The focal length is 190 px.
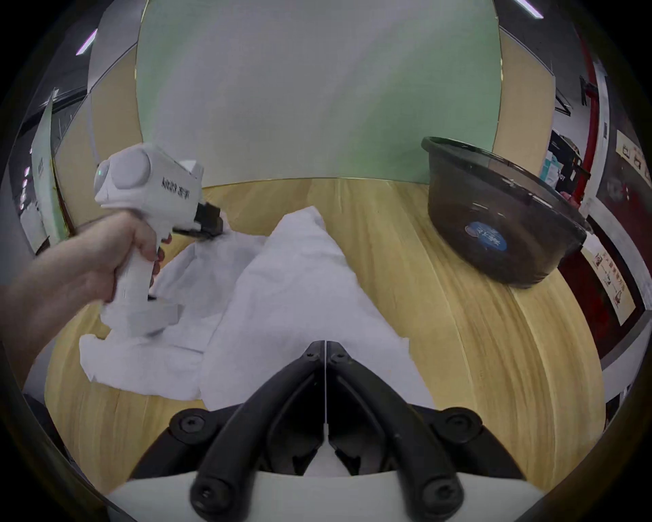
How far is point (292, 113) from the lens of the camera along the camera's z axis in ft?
1.270

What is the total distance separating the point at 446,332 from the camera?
7.10 inches

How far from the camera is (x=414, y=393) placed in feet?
0.377

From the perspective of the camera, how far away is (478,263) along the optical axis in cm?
23.6

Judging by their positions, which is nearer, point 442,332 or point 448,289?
point 442,332

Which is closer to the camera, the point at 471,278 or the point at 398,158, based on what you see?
the point at 471,278

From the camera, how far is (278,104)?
36.9 cm

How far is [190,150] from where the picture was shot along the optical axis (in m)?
0.427

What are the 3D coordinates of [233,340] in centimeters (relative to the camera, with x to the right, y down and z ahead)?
(-8.2, 7.0, 15.0)

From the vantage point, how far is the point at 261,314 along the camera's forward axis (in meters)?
0.167

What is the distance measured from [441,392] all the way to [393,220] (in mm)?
293

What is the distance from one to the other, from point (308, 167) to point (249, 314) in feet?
1.459

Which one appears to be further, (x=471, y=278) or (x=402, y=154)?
(x=402, y=154)

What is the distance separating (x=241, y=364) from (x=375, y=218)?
0.315m

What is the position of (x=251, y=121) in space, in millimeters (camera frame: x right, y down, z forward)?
(-197, -367, 395)

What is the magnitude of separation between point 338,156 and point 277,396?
0.525m

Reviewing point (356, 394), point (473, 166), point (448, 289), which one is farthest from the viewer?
point (448, 289)

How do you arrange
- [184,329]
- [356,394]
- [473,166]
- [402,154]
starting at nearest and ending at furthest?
1. [356,394]
2. [473,166]
3. [184,329]
4. [402,154]

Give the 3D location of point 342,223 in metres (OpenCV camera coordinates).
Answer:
(0.029, -0.066, 0.334)

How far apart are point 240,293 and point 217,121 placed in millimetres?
509

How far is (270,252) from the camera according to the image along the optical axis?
0.218 m

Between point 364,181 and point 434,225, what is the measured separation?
0.800 ft

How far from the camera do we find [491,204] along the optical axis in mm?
168
